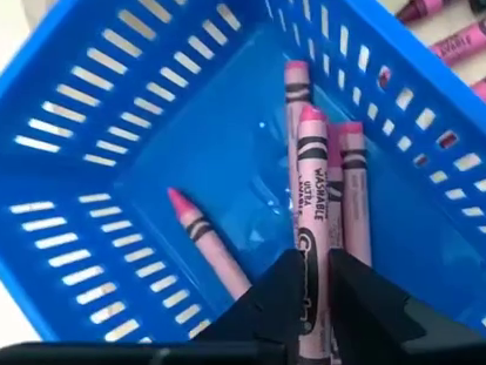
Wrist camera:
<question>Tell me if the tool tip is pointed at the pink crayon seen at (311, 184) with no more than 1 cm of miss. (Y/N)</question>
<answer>N.</answer>
